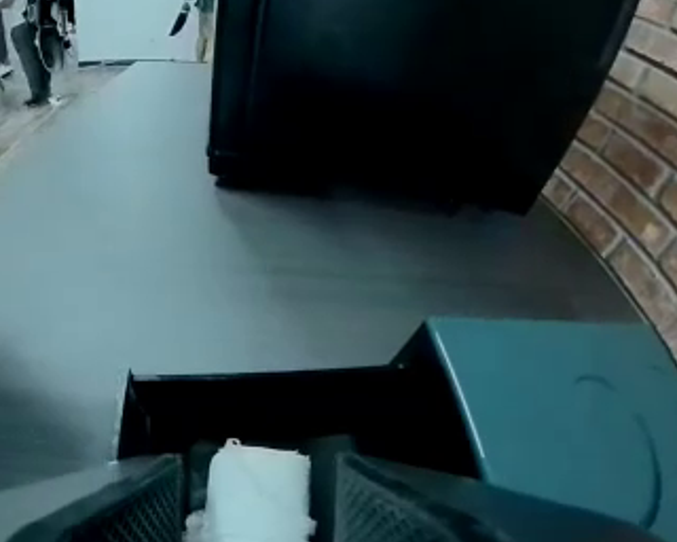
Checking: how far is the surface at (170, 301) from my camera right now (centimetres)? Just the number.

18.6

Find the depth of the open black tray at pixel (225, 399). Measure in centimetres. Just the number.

11.9

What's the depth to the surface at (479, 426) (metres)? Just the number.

0.110

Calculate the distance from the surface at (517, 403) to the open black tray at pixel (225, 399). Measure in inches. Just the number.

4.8

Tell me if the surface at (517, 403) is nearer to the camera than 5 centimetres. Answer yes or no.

No

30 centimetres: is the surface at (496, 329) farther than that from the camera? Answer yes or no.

No

